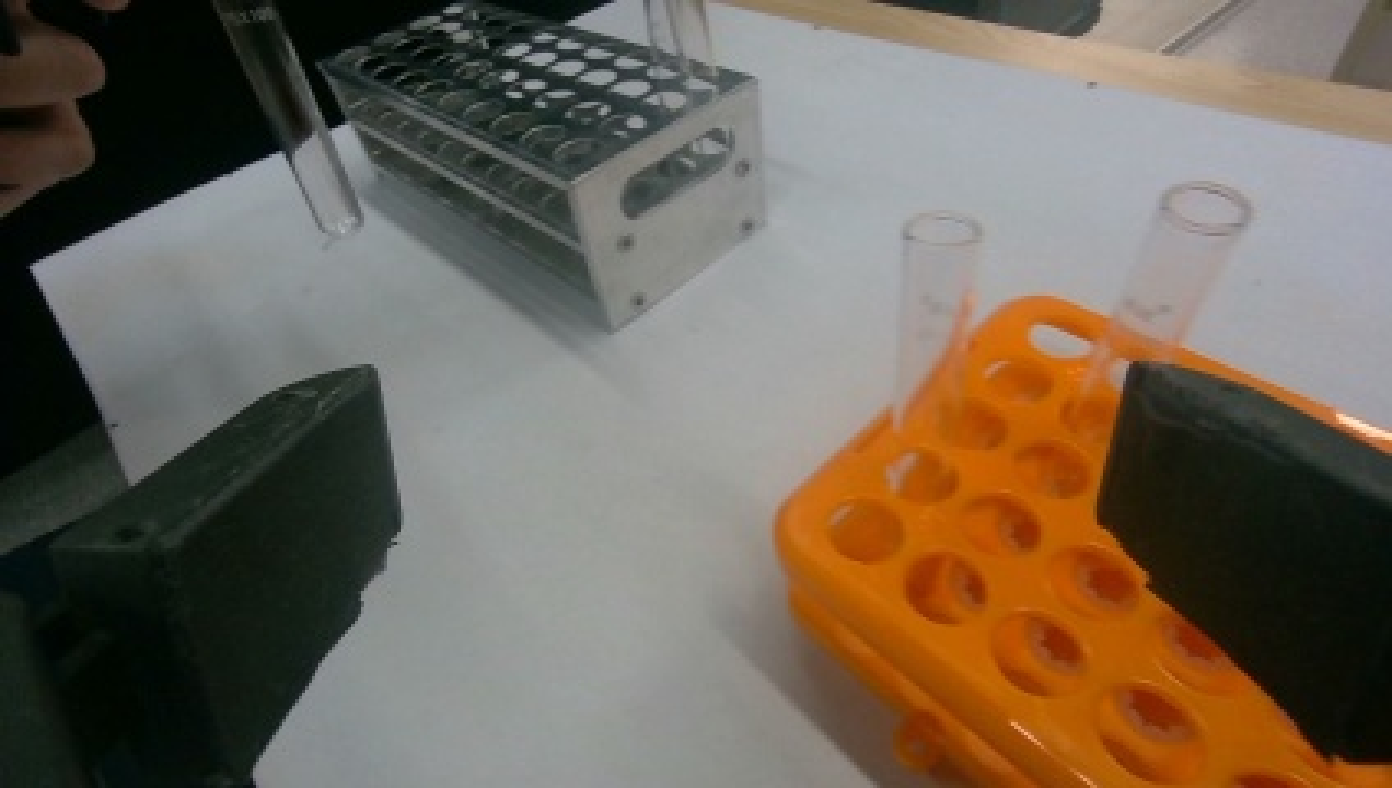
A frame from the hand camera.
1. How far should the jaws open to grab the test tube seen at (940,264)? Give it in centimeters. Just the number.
1.4
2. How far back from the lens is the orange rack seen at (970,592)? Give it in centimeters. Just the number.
16.3
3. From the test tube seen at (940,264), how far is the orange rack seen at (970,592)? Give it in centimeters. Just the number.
7.6
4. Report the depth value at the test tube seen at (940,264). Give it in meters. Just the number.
0.140
